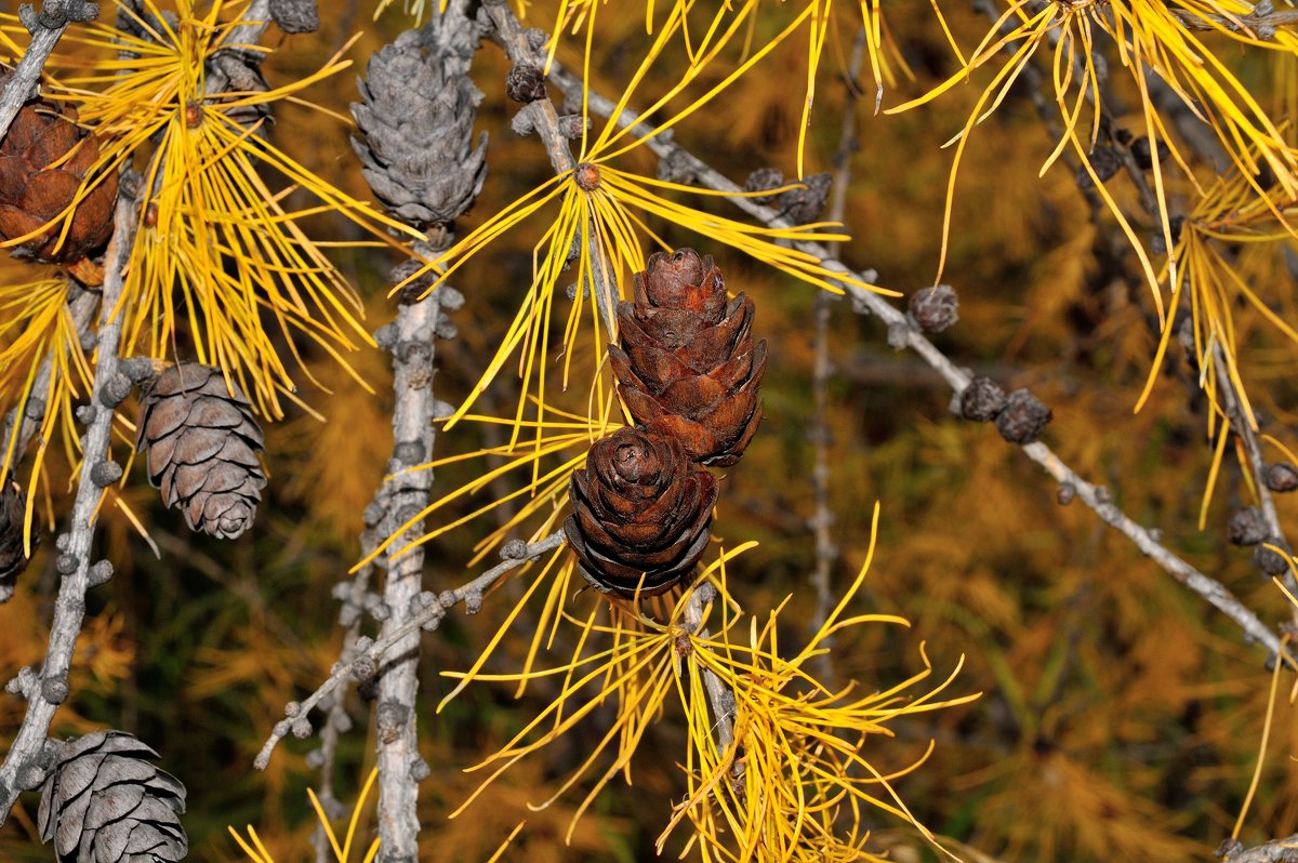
Looking through the camera, the pair of cones located at x=673, y=428 is about 24 centimetres away.
The brown larch cone located at x=689, y=358 lies at a distance from the grey weathered cone located at x=420, y=131 of about 5 centimetres.
From where the picture was taken, the brown larch cone located at x=689, y=358 is about 24 centimetres away.
The grey weathered cone located at x=420, y=131 has a depth from the camera of 26 centimetres.
Along the camera's viewing axis, the twig located at x=945, y=370 is 30 centimetres out.
From where the picture was taken, the point at x=181, y=377 is about 26 centimetres away.
The point at x=446, y=183 lies at roughly 26 centimetres from the camera.
From the viewpoint of this photo, the point at x=0, y=638 is 42 centimetres away.
